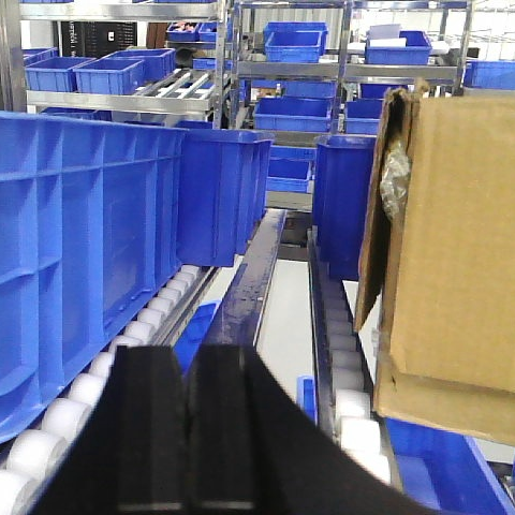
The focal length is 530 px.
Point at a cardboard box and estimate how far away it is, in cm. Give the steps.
Location: (447, 263)
Edges: (441, 99), (441, 427)
Size in the image = 427 - 99 = 328 px
Physical size ≈ 19.2 cm
Distance from the camera = focal length · physical size / size in the image = 530 · 19.2 / 328 = 31.0 cm
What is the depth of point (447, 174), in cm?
28.9
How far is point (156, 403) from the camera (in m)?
0.089
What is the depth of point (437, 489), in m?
1.040
